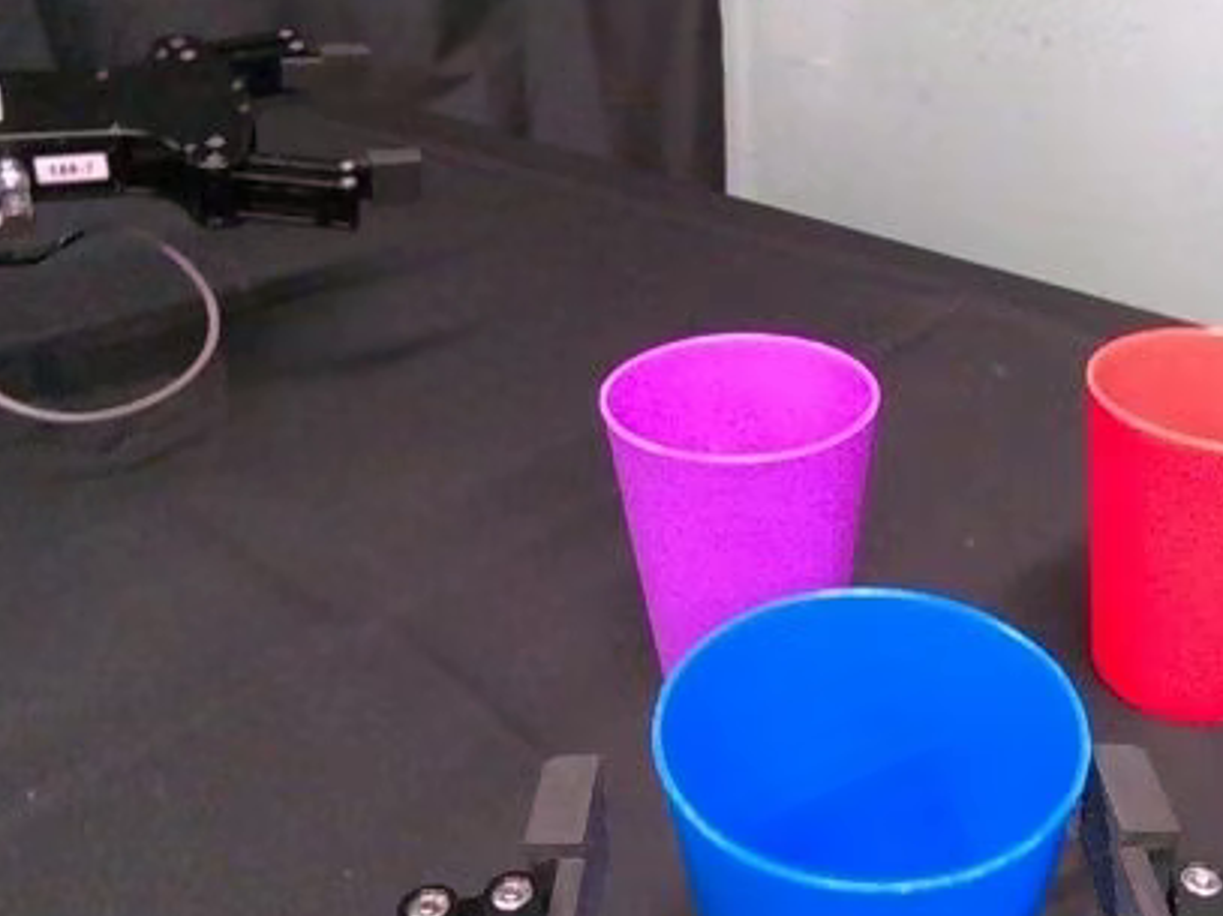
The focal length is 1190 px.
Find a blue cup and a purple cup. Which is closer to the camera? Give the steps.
Blue cup: at (872, 755), depth ≈ 21.4 cm
Purple cup: at (740, 430), depth ≈ 30.6 cm
Depths: 21.4 < 30.6
Answer: blue cup
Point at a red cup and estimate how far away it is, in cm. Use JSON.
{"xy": [1209, 596], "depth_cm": 26.6}
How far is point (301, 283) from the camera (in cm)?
55.9
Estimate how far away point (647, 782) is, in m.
0.275
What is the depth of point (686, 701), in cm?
18.5
